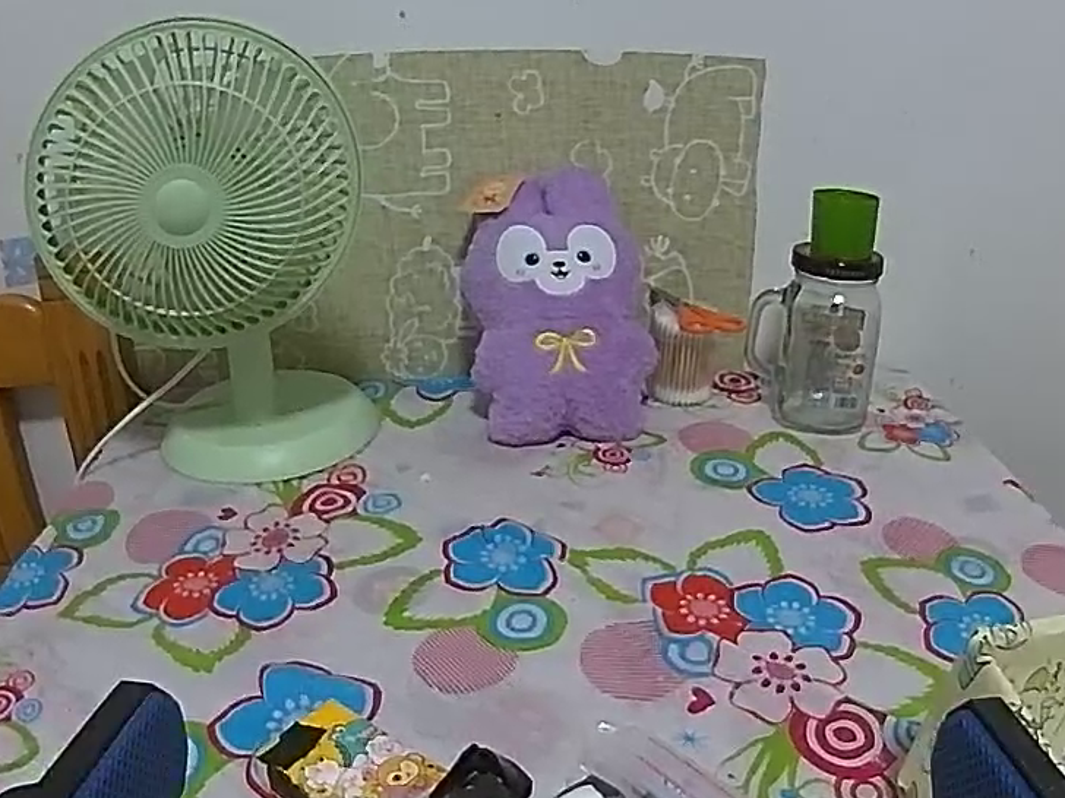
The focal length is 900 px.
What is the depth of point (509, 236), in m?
0.681
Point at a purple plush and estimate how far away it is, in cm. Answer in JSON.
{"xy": [563, 358], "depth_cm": 65.5}
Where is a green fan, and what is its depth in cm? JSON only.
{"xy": [190, 174], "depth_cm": 48.0}
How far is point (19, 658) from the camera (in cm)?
42.7
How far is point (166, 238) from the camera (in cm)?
49.3
